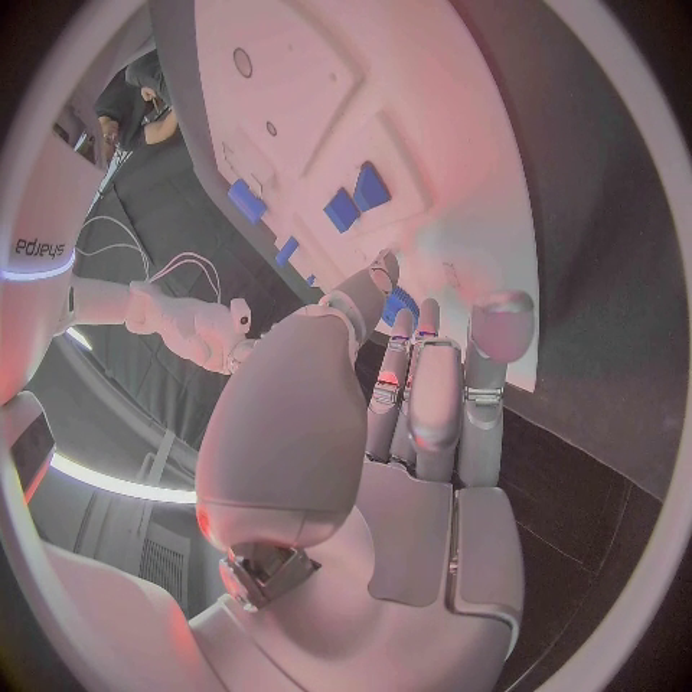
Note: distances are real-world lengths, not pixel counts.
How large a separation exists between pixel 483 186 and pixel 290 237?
0.263 m

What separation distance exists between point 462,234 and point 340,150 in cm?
8.8

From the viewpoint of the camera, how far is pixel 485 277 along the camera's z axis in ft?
0.337

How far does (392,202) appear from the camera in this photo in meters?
0.109

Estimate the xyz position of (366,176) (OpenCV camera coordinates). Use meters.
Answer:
(0.010, -0.080, 0.097)

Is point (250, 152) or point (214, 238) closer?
point (250, 152)

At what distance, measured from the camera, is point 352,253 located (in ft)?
0.660

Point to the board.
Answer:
(418, 131)

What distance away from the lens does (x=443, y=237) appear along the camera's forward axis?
0.107m

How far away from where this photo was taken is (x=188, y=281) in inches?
39.17

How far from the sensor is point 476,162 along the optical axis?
0.202 feet

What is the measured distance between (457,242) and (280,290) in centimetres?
127.6

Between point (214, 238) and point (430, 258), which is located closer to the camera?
point (430, 258)

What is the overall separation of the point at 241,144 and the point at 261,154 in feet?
0.089

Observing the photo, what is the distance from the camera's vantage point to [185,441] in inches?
40.61

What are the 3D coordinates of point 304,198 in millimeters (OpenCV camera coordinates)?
(-48, -128, 183)

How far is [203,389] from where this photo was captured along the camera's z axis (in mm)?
1155
